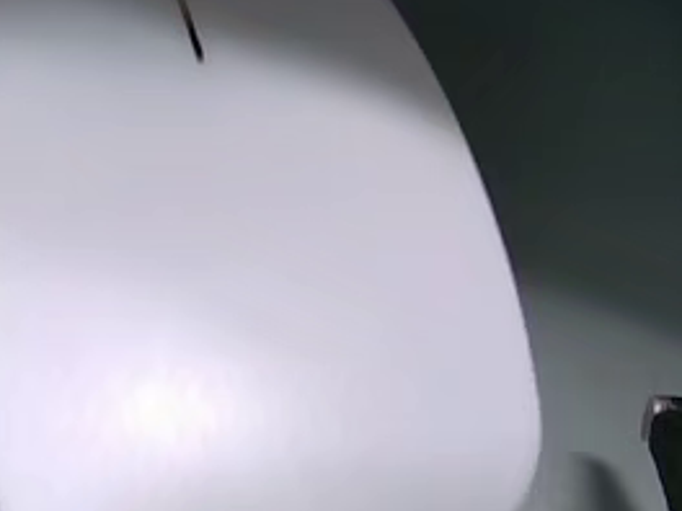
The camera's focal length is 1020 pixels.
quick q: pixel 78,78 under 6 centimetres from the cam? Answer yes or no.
no

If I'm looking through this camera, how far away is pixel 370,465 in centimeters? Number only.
9.4

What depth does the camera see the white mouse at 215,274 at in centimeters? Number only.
10.1

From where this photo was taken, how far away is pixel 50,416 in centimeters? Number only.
8.8

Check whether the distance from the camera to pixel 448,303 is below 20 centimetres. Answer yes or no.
yes

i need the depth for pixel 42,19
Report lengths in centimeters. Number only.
11.8

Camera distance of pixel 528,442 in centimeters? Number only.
10.1

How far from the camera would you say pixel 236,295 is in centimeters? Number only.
10.0

